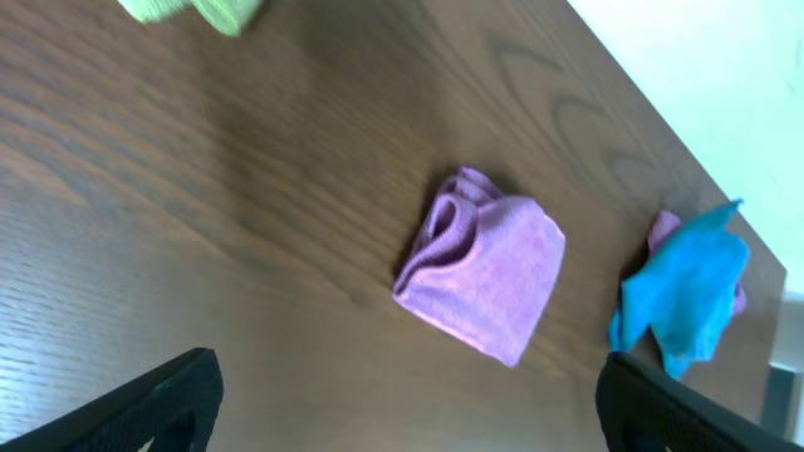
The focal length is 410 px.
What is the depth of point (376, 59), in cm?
29.3
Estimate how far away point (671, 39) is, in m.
0.445
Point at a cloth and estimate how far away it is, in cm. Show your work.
Pixel: (475, 281)
Edges: (450, 332), (518, 196)
Span in pixels = √((518 - 450)² + (332 - 196)²) = 152 px
Real span ≈ 11.8 cm
Distance = focal length × real span / span in pixels = 410 × 11.8 / 152 = 31.8 cm
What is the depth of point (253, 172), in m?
0.251
